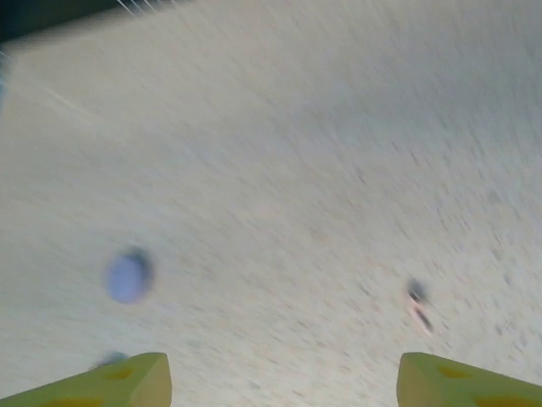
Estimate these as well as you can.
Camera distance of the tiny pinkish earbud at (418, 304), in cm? 29.5 centimetres from the camera.
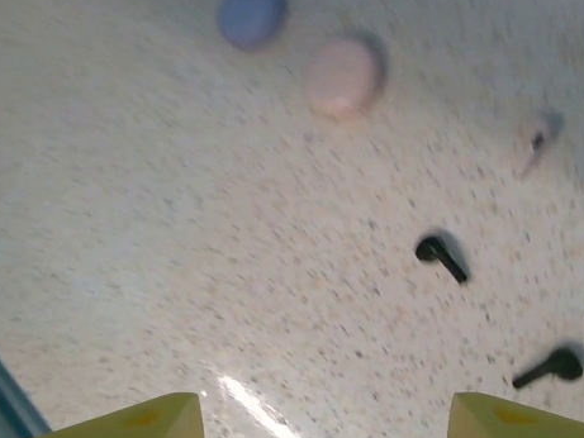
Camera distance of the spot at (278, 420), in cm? 29.1 centimetres from the camera.
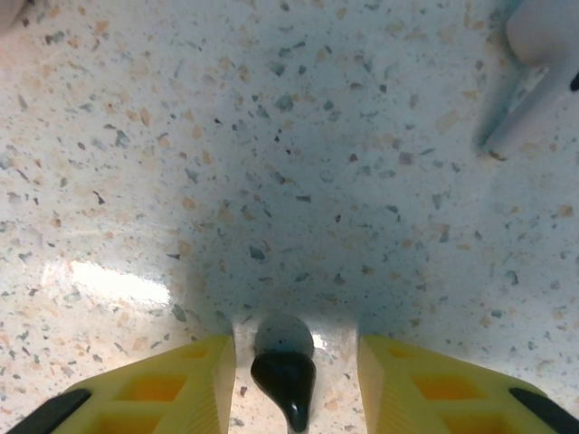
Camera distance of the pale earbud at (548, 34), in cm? 6.3 centimetres from the camera.
